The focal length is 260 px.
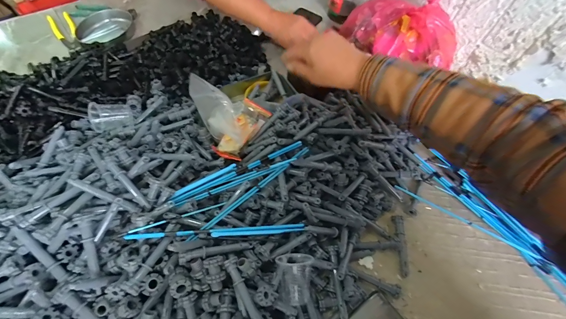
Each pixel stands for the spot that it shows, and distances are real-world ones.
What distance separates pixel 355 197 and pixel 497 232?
238 mm

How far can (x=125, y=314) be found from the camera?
0.969 ft

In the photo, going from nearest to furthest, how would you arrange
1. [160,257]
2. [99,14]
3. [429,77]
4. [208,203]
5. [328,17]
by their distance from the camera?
[429,77] → [160,257] → [208,203] → [99,14] → [328,17]

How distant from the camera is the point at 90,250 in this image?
1.034 feet

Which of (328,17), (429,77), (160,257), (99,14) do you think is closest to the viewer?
(429,77)

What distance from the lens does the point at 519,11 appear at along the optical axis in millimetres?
466

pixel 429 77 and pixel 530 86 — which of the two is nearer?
pixel 429 77

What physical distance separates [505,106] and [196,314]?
1.321ft

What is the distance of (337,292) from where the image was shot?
365 mm

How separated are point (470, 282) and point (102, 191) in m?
0.558

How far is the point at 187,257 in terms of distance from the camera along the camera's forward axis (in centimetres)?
32.0

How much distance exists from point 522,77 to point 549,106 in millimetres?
397

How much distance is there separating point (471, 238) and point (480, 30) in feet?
1.372

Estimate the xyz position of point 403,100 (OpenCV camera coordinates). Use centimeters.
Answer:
(14.3, -6.9, 30.5)

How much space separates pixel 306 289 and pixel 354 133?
0.857 feet

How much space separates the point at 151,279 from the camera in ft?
1.024

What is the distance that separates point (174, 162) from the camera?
16.40 inches

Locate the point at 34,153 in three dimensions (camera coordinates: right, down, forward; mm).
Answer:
(-413, -10, 430)

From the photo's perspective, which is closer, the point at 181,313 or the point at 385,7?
the point at 181,313

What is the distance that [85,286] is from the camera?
0.966ft

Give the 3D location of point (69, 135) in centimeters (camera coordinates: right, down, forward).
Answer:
(-35.6, -3.9, 43.0)

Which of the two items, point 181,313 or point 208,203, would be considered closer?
point 181,313

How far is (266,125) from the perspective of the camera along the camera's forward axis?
1.467 ft
